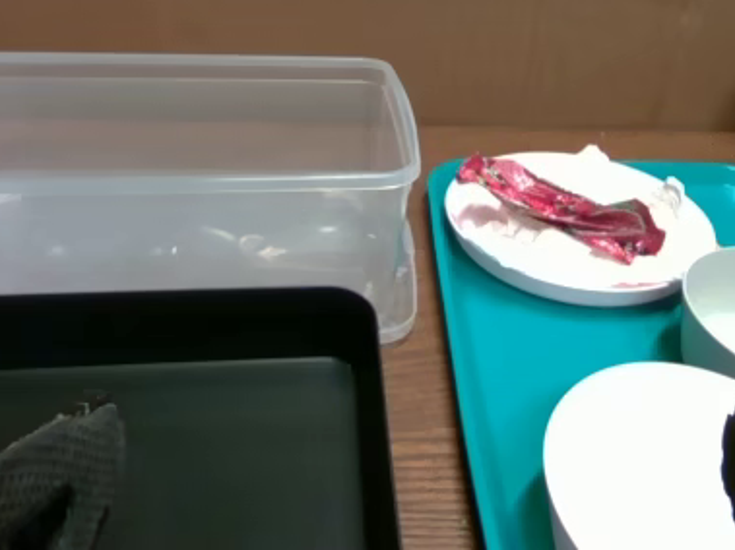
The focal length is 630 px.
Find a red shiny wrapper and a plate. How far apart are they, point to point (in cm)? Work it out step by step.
Red shiny wrapper: at (615, 229), depth ≈ 40.7 cm
Plate: at (551, 268), depth ≈ 40.2 cm
Offset in the image plane ≈ 4.9 cm
Depth offset = 40.7 - 40.2 = 0.5 cm
Straight-line distance = √(offset in the image plane² + depth offset²) = √(4.9² + 0.5²) = 4.9 cm
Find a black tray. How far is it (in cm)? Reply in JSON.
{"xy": [237, 372], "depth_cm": 32.2}
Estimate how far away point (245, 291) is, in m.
0.311
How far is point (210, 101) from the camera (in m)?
0.447
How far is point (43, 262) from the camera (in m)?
0.294
